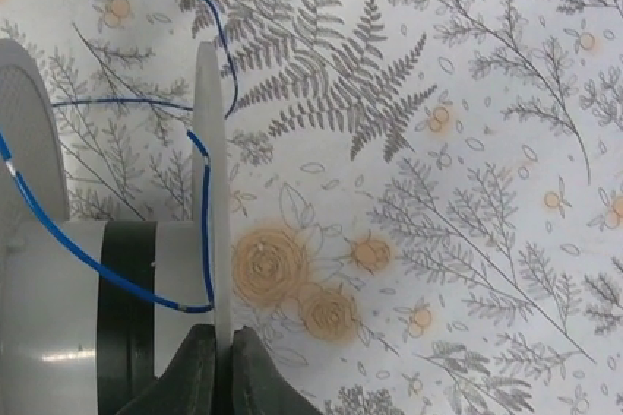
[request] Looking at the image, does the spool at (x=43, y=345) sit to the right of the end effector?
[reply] no
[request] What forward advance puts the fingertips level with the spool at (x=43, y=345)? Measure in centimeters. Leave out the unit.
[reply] 1.5
